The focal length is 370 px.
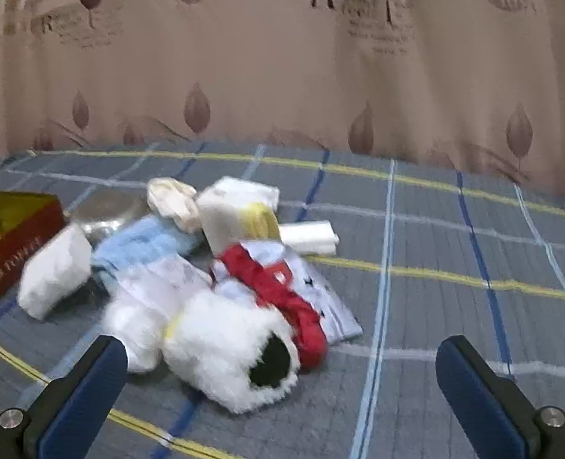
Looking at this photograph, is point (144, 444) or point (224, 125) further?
point (224, 125)

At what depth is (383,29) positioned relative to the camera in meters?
0.460

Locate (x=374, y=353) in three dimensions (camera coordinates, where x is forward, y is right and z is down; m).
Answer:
(0.248, 0.066, 0.088)

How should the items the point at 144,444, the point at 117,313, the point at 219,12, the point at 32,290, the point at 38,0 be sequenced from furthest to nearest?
the point at 38,0 → the point at 219,12 → the point at 32,290 → the point at 117,313 → the point at 144,444

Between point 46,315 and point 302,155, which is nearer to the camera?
point 46,315

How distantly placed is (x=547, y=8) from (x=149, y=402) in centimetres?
66.6

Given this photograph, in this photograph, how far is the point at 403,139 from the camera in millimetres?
534

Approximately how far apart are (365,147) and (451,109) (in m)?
0.149

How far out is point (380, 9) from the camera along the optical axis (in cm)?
44.6

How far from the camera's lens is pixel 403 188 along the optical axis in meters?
0.493

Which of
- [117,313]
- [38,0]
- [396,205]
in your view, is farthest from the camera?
[38,0]

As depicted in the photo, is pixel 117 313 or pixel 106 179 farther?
pixel 106 179

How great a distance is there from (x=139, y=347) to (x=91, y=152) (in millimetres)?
576

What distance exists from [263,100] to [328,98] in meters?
0.108

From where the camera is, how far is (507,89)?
0.450 meters

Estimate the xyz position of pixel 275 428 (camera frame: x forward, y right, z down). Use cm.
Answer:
(19.4, -0.4, 11.6)

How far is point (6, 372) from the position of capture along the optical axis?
20.7cm

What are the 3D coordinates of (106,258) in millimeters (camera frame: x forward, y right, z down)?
(293, -151, 25)

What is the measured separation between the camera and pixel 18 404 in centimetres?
18.4

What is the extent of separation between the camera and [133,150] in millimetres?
639

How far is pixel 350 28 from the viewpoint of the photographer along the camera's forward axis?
47.9cm

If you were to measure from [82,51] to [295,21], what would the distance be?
0.437m

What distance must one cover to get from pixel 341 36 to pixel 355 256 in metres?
0.338
